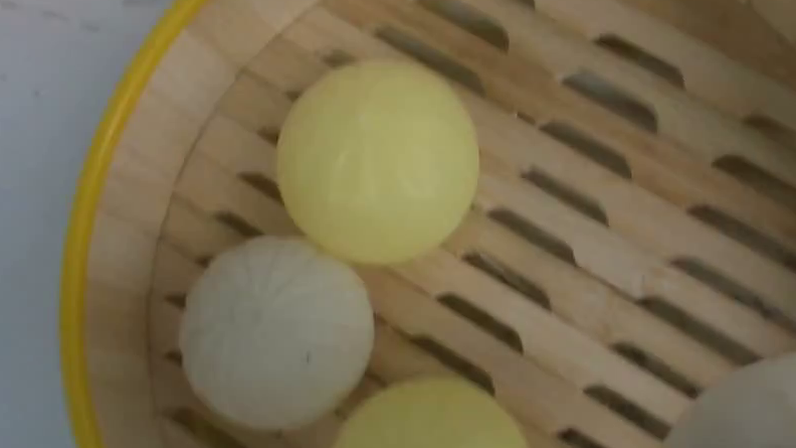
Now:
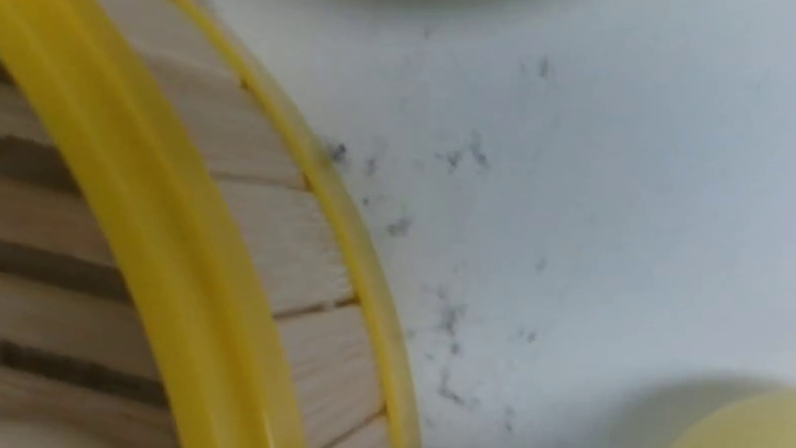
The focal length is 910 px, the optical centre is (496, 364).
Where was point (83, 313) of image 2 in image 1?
[760, 258]
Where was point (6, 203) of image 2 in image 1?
[736, 191]
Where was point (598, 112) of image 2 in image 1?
out of view
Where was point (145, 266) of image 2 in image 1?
out of view
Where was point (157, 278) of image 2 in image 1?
out of view
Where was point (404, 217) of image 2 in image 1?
out of view
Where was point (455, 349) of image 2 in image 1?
out of view
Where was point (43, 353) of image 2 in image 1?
[726, 273]
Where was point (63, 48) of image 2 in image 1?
out of view
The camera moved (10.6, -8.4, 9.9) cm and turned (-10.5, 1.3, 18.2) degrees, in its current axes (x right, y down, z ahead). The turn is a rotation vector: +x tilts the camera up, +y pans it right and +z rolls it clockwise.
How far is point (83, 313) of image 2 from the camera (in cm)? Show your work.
Same point in image 1: (760, 258)
Lens distortion: small
With the camera's turn undone = (760, 258) rotated by (10.5, -1.3, -18.2) degrees = (675, 8)
Parallax in x = 675 - 83 = 592 px
Pixels from centre = 675 - 496 = 179 px
Depth = (focal length * move right - pixels from centre * move ahead) / parallax = (910 * 10.6 - 179 * 9.9) / 592 = (9646 - 1772.1) / 592 = 7873.9 / 592 = 13.3 cm
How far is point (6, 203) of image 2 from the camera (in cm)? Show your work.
Same point in image 1: (736, 191)
Lens distortion: small
With the camera's turn undone = (736, 191) rotated by (10.5, -1.3, -18.2) degrees = (631, -55)
Parallax in x = 631 - 6 = 625 px
Pixels from centre = 631 - 496 = 135 px
Depth = (focal length * move right - pixels from centre * move ahead) / parallax = (910 * 10.6 - 135 * 9.9) / 625 = (9646 - 1336.5) / 625 = 8309.5 / 625 = 13.3 cm
